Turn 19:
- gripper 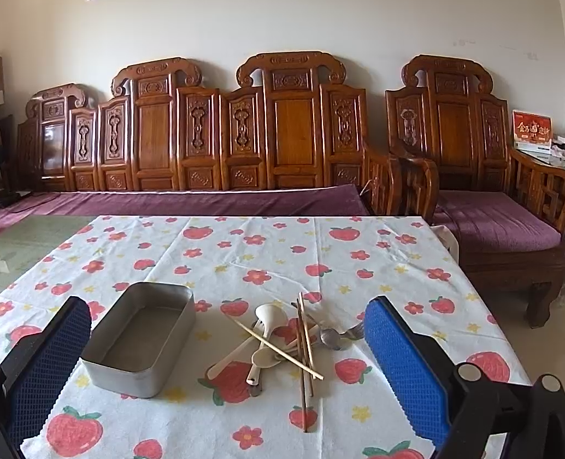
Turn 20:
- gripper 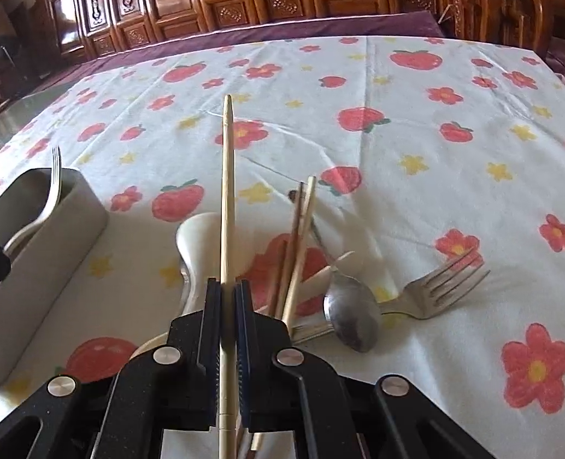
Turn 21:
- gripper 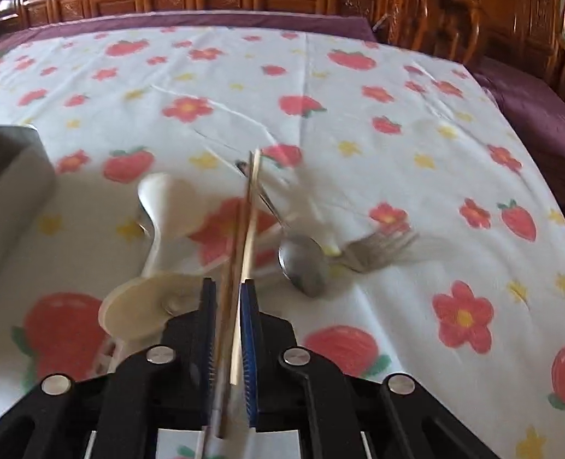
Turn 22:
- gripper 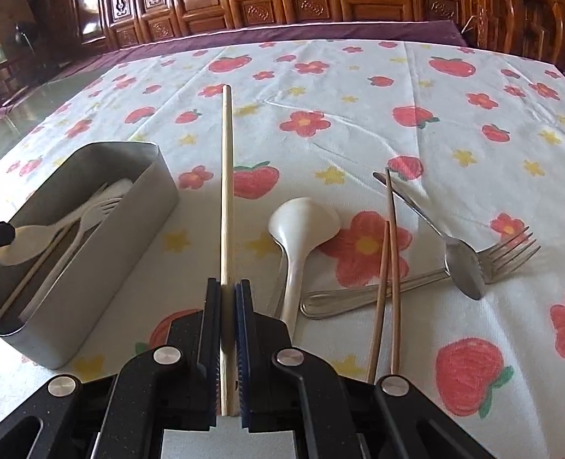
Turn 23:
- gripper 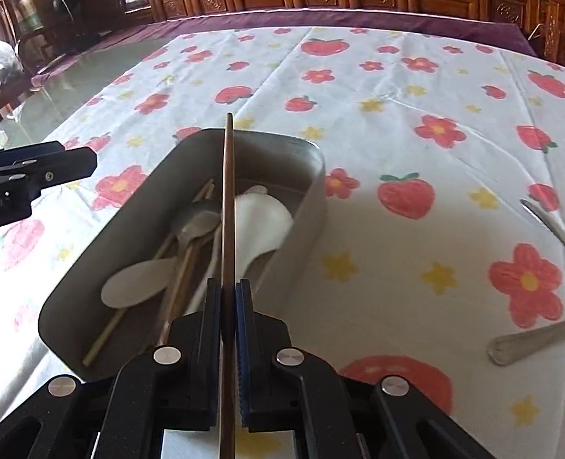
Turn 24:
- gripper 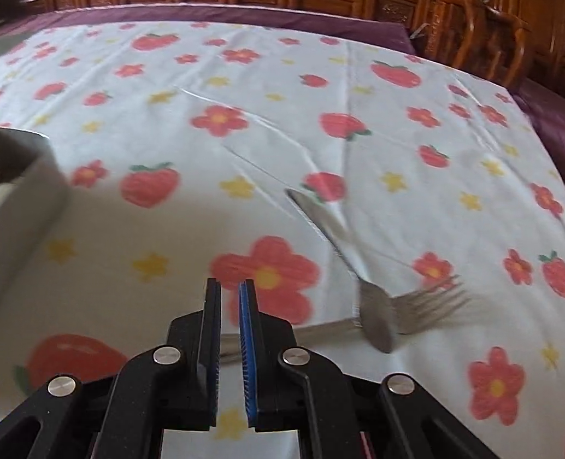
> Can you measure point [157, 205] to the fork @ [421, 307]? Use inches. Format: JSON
{"value_in": 8.1}
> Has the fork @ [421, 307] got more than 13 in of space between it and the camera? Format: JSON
{"value": false}
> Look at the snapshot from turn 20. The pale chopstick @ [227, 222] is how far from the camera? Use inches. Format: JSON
{"value_in": 5.5}
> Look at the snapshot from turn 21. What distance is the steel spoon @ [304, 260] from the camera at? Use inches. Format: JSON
{"value_in": 8.5}
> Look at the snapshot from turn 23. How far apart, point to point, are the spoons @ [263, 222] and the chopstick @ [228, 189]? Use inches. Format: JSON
{"value_in": 3.2}
